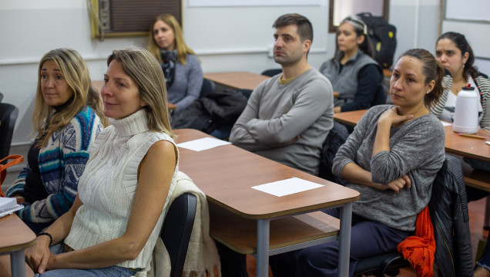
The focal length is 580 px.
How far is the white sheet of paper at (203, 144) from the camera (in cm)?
290.0
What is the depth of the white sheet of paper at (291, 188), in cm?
218.4
